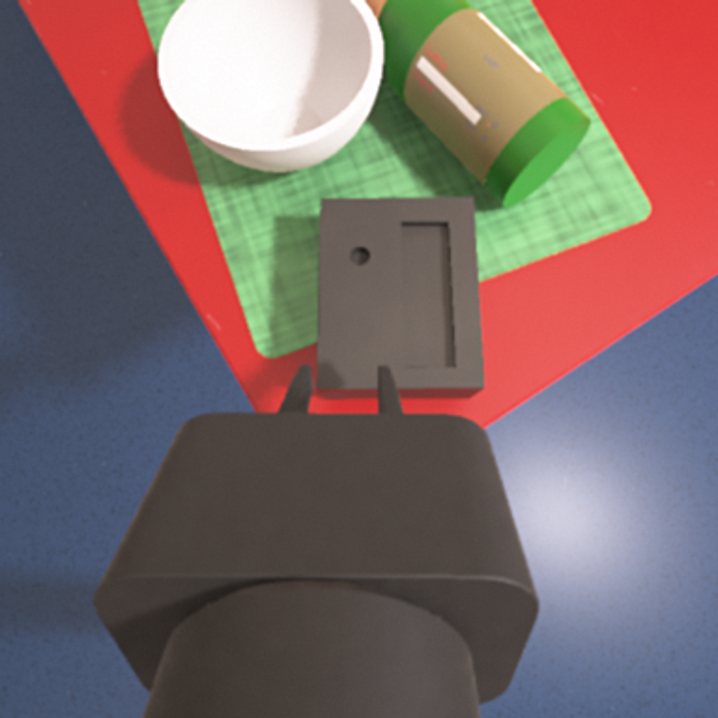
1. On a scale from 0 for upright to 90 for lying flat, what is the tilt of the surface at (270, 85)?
Approx. 45°.
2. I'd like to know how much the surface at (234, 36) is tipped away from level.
Approx. 64°.
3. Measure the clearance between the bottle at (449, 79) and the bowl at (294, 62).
Approx. 0.4in.
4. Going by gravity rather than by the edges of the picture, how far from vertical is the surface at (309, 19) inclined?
Approx. 24°.
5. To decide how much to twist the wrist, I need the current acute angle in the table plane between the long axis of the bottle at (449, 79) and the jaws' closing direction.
Approx. 52°.
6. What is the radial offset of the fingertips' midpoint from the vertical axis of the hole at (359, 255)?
Approx. 2.5in.
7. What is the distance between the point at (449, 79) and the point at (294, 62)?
Approx. 3.9in.
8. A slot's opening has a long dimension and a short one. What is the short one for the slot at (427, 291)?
Approx. 0.9in.
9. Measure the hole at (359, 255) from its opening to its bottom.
Approx. 0.2in.
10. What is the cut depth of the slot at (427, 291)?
Approx. 0.2in.
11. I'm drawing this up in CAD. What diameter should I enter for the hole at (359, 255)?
Approx. 0.4in.
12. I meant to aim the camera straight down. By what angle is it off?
Approx. 13°.
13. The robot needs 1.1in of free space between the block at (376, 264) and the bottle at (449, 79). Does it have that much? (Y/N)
N.
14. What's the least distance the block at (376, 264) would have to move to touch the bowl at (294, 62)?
Approx. 0.8in.
